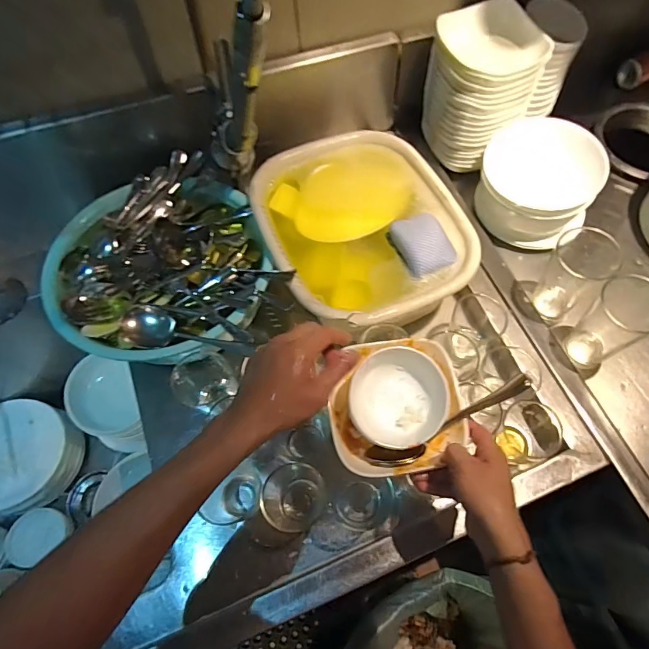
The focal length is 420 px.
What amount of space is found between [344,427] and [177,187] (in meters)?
0.50

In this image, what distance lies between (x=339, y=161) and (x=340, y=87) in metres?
0.15

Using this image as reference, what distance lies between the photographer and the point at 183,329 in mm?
629

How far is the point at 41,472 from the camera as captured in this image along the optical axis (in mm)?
907

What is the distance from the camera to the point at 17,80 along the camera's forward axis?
2.029 ft

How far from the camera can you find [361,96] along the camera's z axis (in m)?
0.80

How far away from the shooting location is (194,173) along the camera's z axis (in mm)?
740

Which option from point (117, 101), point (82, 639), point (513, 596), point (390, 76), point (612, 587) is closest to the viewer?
point (82, 639)

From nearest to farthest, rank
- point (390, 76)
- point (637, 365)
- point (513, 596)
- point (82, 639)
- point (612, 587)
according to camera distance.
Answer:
point (82, 639), point (513, 596), point (637, 365), point (390, 76), point (612, 587)

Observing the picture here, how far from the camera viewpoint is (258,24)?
367mm

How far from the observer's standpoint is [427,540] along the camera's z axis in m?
0.50

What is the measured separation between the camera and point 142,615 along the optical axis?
1.696 feet

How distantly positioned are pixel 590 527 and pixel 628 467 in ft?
1.68

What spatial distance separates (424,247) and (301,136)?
36.4cm

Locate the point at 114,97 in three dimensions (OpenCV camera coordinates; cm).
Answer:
(-30.1, -32.6, 68.1)

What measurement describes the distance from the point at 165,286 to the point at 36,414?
579 millimetres

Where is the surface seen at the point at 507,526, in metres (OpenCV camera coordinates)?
(0.165, 0.182, 0.348)

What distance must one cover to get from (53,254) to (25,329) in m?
0.47

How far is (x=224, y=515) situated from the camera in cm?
56.7

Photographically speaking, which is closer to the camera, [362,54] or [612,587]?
[362,54]

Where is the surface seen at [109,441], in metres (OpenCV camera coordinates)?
(-0.486, 0.274, 0.991)

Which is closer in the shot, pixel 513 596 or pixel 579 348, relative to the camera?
pixel 513 596

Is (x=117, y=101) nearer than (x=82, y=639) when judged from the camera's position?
No
